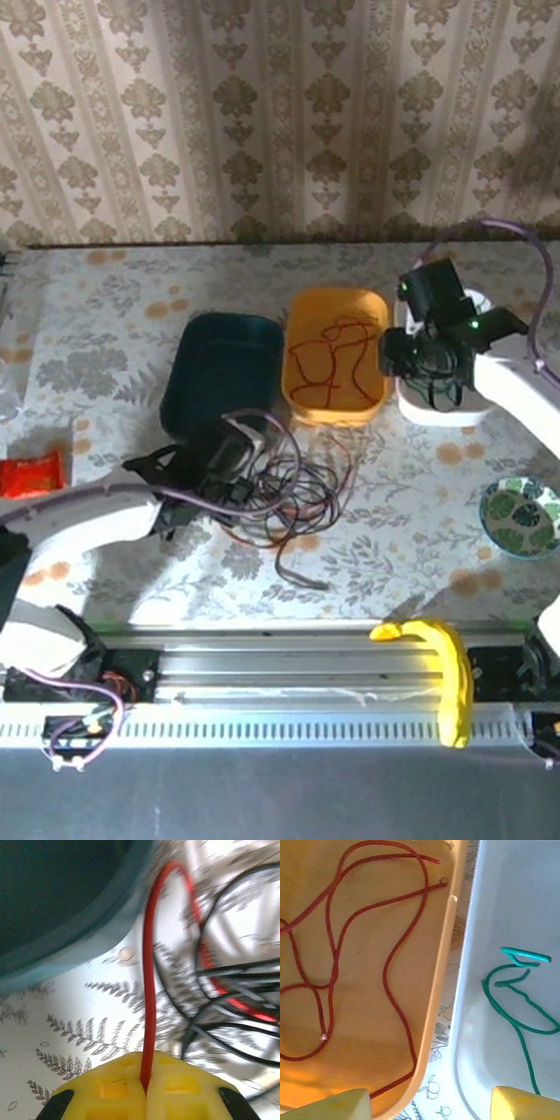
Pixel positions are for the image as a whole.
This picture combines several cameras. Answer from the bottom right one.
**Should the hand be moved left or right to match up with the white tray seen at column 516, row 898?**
Right, that's it.

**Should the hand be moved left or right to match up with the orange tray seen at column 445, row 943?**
Right, that's it.

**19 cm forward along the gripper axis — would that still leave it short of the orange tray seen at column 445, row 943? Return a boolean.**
false

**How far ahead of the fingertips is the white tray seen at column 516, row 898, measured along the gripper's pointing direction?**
The white tray seen at column 516, row 898: 18.3 cm.

